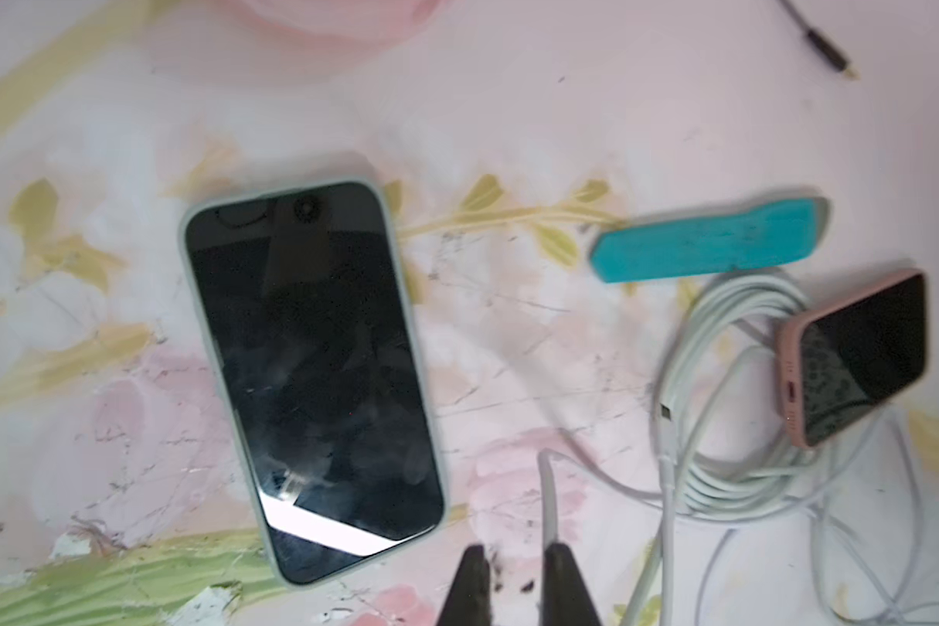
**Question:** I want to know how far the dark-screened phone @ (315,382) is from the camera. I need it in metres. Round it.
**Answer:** approximately 0.20 metres

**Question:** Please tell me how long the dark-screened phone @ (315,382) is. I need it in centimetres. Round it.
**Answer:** approximately 15 centimetres

